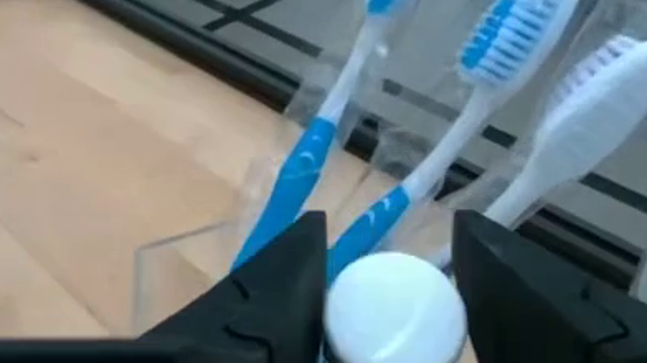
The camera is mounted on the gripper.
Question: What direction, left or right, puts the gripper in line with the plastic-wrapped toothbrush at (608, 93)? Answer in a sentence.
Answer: Relative to my fingers, the plastic-wrapped toothbrush at (608, 93) is on my right.

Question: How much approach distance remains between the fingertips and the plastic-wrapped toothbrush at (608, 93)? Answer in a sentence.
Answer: The along-axis distance from the fingertips to the plastic-wrapped toothbrush at (608, 93) works out to 0.011 metres.

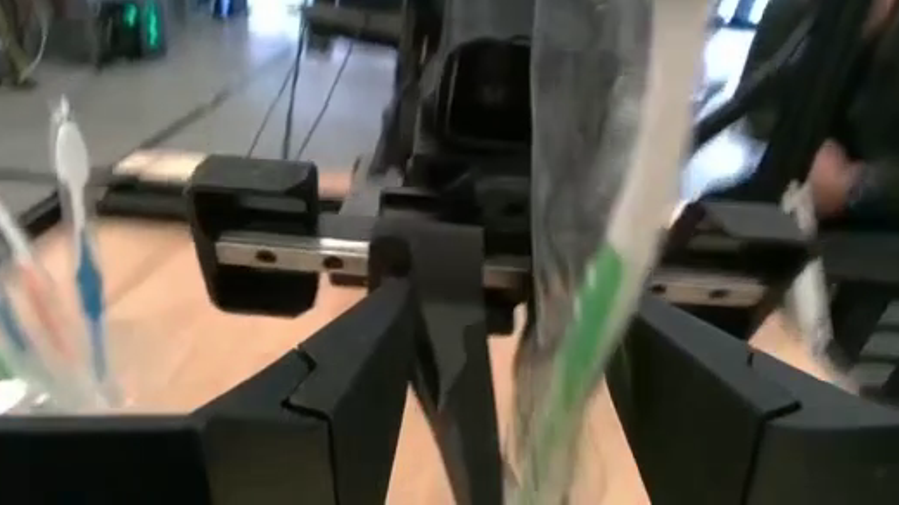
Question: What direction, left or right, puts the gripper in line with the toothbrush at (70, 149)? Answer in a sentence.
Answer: Relative to my fingers, the toothbrush at (70, 149) is on my left.

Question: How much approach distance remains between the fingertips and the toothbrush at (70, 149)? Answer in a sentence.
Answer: The along-axis distance from the fingertips to the toothbrush at (70, 149) works out to 0.192 metres.

